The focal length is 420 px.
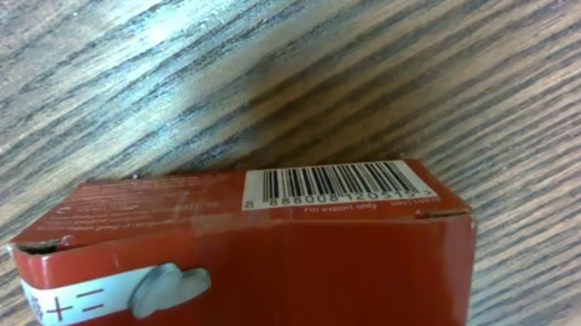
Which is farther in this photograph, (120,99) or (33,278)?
(120,99)

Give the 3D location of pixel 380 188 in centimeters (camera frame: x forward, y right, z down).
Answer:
(7.3, 1.5, 0.4)

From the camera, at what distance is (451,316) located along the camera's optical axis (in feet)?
0.209

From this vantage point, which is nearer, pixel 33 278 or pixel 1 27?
pixel 33 278

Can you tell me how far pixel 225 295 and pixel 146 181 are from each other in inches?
1.40

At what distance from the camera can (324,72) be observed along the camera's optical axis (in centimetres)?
8.5

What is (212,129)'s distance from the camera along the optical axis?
0.284 ft

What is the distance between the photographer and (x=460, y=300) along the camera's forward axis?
6.4cm

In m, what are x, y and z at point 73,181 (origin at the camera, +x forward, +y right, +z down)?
(0.087, -0.047, 0.004)

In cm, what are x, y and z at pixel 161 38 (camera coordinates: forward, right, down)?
(8.2, -2.5, -2.5)

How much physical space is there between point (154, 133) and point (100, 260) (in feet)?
0.112

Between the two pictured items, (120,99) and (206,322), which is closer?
(206,322)

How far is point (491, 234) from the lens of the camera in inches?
3.75

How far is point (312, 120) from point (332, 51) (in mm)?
14

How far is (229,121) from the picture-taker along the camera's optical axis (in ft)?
0.283

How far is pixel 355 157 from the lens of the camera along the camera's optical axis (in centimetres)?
9.0

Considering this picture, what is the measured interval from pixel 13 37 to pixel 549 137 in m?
0.111

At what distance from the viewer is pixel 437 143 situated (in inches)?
3.53

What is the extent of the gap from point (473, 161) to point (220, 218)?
0.187 feet

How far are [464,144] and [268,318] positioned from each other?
5.5cm

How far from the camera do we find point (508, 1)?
8.4 centimetres
